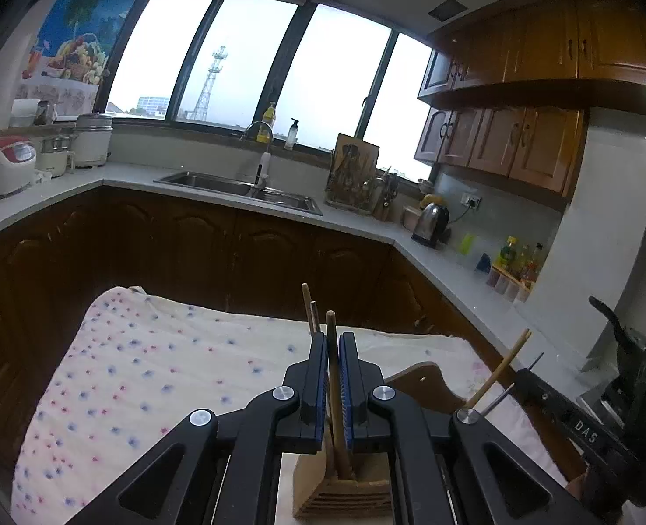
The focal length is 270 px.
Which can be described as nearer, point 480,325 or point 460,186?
point 480,325

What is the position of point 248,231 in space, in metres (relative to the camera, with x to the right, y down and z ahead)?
(-0.312, -0.131, 1.102)

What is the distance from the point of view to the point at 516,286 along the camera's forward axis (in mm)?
876

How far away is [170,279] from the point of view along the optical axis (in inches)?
43.52

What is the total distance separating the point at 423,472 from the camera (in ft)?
0.13

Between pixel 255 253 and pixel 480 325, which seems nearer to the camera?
pixel 480 325

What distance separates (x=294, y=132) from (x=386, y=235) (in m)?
0.86

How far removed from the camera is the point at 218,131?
4.708ft

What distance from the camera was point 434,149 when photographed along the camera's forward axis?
4.992ft

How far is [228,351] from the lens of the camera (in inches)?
13.86

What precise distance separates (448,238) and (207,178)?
1.53 m

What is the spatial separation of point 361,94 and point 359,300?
1.40 m

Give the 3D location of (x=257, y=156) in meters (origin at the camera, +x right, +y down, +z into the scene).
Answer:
(-0.396, -0.640, 1.504)

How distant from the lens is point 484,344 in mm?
610

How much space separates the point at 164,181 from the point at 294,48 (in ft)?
4.11

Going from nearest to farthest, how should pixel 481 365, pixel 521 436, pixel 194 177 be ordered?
pixel 521 436 → pixel 481 365 → pixel 194 177

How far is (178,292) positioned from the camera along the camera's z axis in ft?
3.74

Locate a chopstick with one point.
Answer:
(331,336)
